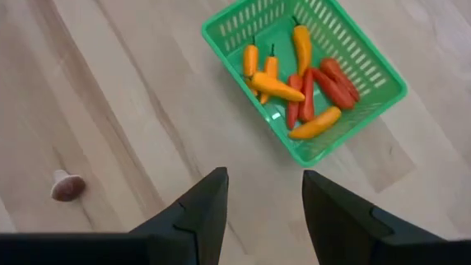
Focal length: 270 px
axial distance tip to the green basket at pixel [258, 16]: 189 mm
hand-cam up/down offset from the tool axis to the green basket at pixel [258, 16]: 71 mm up
